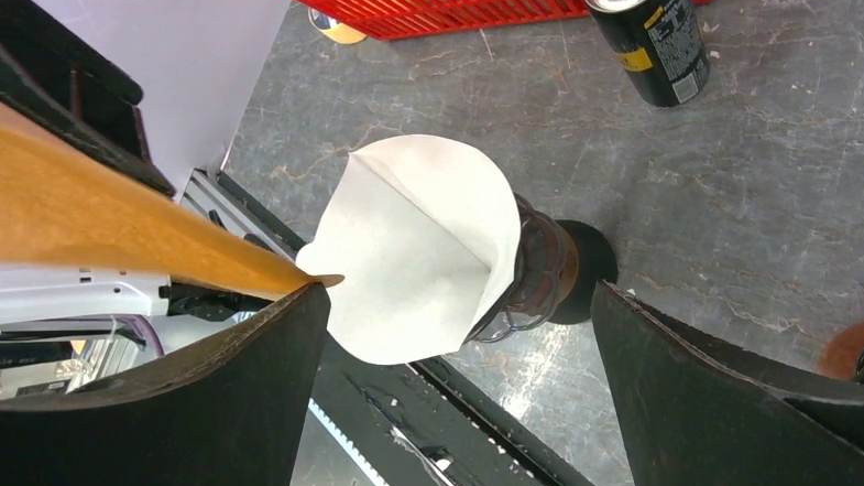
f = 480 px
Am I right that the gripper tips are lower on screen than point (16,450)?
No.

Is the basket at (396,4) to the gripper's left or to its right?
Left, as far as I can tell.

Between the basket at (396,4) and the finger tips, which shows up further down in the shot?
The finger tips are further down in the shot.

